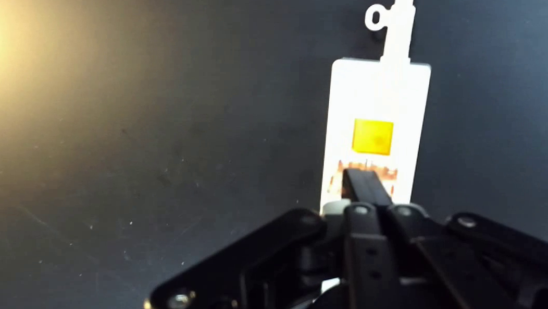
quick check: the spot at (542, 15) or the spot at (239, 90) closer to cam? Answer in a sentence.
The spot at (542, 15) and the spot at (239, 90) differ in depth, and the closer of them is the spot at (542, 15).

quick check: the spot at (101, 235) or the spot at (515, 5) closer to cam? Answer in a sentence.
The spot at (101, 235) and the spot at (515, 5) differ in depth, and the closer of them is the spot at (515, 5).

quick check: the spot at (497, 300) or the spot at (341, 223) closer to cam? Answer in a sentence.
The spot at (497, 300) and the spot at (341, 223) differ in depth, and the closer of them is the spot at (497, 300).

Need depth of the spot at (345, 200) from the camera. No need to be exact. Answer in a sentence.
As far as I can tell, the spot at (345, 200) is 15cm from the camera.

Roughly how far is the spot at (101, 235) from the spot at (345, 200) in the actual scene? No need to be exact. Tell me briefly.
Straight-line distance, the spot at (101, 235) to the spot at (345, 200): 27cm.

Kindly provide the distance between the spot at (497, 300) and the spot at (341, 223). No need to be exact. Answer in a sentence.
The distance from the spot at (497, 300) to the spot at (341, 223) is 6cm.

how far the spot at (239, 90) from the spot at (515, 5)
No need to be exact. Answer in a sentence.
The distance of the spot at (239, 90) from the spot at (515, 5) is about 17cm.

